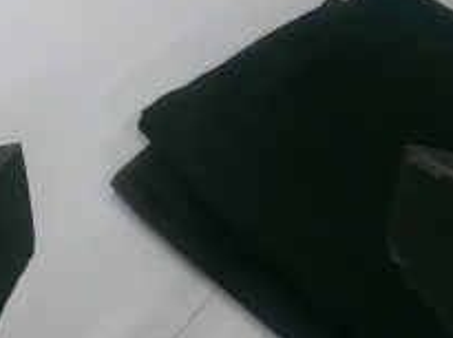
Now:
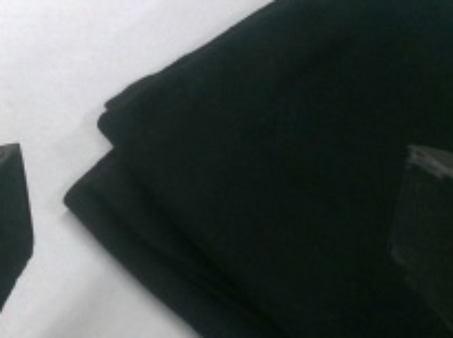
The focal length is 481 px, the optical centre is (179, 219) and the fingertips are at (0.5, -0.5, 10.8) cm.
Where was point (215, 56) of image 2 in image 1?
[227, 74]
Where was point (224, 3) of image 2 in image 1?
[235, 34]
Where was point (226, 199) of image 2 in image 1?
[239, 181]
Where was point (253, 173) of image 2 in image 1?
[260, 162]
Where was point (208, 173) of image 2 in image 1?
[225, 161]
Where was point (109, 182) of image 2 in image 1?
[147, 169]
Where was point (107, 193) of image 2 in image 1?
[146, 177]
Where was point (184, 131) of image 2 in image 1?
[205, 129]
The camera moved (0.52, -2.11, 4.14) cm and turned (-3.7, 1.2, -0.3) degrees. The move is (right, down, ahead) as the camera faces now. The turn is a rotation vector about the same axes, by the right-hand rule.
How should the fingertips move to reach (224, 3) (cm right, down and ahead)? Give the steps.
Same point in image 1: (235, 34)
Lens distortion: small
With the camera's turn undone = (235, 34) rotated by (3.7, -1.2, 0.3) degrees = (227, -2)
Shift in y = -2 - 3 = -5 px, too small to triangulate
Depth by eye ≈ 20.4 cm
Right of the camera = (x - centre x) × depth / focal length = (224 - 179) × 20.4 / 481 = 1.9 cm
Down from the camera = (y - centre y) × depth / focal length = (3 - 219) × 20.4 / 481 = -9.2 cm
From the fingertips = (right, down, depth) - fingertips = (1.9, -9.2, 20.4) - (0.5, -0.5, 10.8) = (1.4, -8.7, 9.6) cm
Would closing now pinch that exact spot? no
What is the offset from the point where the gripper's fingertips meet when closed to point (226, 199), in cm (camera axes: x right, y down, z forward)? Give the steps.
Same point in image 1: (239, 181)
Lens distortion: small
With the camera's turn undone = (239, 181) rotated by (3.7, -1.2, 0.3) degrees = (229, 150)
Shift in y = 150 - 199 = -49 px
Pixels from centre = 150 - 219 = -69 px
Depth = (focal length × move down - pixels from centre × move ahead) / shift = (481 × (-2.11) - (-69) × 4.14) / (-49) = (-1014.91 - (-285.66)) / (-49) = -729.25 / (-49) = 14.9 cm
Right of the camera = (x - centre x) × depth / focal length = (226 - 179) × 14.9 / 481 = 1.5 cm
Down from the camera = (y - centre y) × depth / focal length = (199 - 219) × 14.9 / 481 = -0.6 cm
From the fingertips = (right, down, depth) - fingertips = (1.5, -0.6, 14.9) - (0.5, -0.5, 10.8) = (1.0, -0.1, 4.1) cm
Would closing now pinch that exact spot? no
